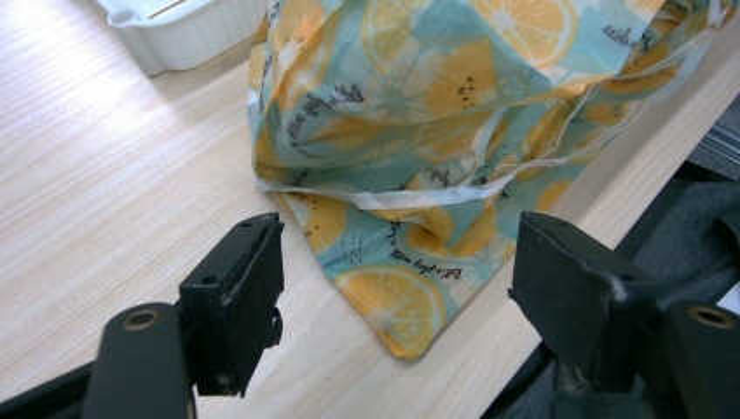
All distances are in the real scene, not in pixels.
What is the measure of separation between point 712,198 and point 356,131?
28.6 centimetres

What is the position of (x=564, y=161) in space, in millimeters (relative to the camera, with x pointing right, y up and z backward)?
(101, 25, -196)

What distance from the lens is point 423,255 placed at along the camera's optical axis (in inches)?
7.00

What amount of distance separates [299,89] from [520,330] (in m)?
0.135

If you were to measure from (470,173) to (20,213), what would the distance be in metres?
0.228

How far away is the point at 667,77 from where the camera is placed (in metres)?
0.209

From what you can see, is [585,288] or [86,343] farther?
[86,343]

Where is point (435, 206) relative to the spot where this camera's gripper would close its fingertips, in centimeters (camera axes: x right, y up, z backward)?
(1.8, 0.9, -4.7)

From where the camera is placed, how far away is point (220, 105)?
22.9 cm

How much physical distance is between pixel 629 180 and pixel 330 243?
0.162 meters

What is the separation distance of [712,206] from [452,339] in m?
0.241

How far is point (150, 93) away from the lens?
0.769 ft

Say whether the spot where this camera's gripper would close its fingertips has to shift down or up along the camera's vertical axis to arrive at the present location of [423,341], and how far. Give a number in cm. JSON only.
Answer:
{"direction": "down", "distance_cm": 4.7}

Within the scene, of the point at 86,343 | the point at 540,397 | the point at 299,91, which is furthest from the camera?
the point at 540,397

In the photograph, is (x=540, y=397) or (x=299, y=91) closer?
(x=299, y=91)

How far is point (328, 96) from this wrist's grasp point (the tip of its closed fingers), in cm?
5.3

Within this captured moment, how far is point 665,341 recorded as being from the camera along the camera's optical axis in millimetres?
62

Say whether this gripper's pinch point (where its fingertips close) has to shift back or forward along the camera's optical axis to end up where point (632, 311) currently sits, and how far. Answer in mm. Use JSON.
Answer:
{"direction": "back", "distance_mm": 47}

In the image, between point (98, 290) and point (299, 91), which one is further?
point (98, 290)

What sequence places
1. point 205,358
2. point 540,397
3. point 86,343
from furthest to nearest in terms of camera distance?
point 540,397 → point 86,343 → point 205,358

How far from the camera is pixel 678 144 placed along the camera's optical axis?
0.214 meters

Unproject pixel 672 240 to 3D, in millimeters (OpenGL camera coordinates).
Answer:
(207, -21, -257)

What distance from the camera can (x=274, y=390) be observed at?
155 millimetres

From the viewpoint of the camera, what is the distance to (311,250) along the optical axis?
184 mm

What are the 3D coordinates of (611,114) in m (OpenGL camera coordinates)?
(0.128, 0.051, -0.199)

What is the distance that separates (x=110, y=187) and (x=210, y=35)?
0.355 ft

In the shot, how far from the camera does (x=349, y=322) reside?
0.168 meters
